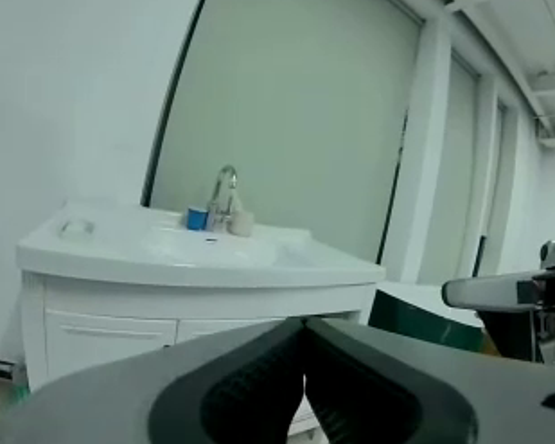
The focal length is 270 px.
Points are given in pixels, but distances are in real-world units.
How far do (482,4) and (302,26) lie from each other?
1.728 m

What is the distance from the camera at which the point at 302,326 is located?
10.4 centimetres

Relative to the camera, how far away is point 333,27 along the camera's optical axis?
1271 mm

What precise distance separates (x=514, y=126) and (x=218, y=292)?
3675mm

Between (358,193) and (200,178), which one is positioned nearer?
(200,178)

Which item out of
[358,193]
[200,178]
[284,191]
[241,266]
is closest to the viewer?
[241,266]

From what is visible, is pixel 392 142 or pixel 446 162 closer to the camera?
pixel 392 142

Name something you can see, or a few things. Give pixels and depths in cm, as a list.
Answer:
- vanity (194, 270): 59.1 cm

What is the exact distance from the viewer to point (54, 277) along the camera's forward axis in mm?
470

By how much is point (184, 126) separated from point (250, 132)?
0.297 meters

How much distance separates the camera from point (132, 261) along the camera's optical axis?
52.2 centimetres

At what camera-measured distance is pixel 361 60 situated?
1403 mm

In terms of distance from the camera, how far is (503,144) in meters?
2.546

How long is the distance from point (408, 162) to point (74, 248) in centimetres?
183.7

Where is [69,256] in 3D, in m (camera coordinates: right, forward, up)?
(-0.395, 0.459, -0.073)

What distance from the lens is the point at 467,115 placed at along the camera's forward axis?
204.3 cm

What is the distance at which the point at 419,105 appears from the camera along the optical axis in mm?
1632

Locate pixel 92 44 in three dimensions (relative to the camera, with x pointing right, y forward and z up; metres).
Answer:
(-0.653, 0.725, 0.585)
